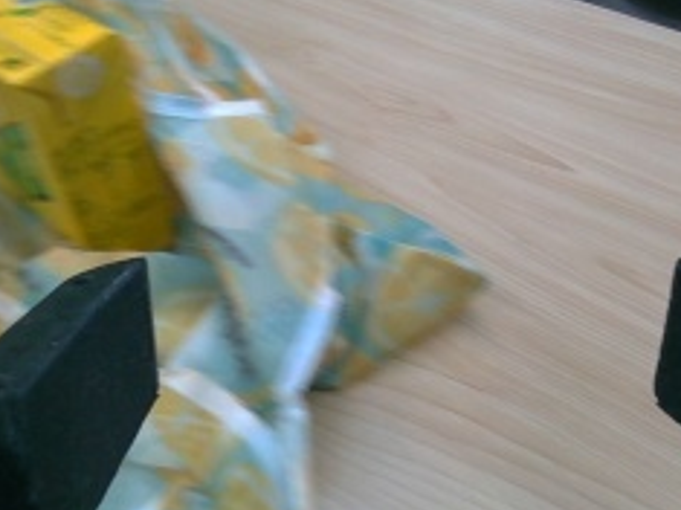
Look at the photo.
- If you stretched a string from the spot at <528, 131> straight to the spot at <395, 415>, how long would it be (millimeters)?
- 191 mm
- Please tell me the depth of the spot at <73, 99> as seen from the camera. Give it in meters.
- 0.209 m
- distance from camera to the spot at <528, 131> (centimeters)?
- 34.6 cm
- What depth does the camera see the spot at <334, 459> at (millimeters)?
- 221 mm
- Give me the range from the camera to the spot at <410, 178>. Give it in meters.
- 0.319 m
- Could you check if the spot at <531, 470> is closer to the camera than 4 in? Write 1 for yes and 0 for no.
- 0
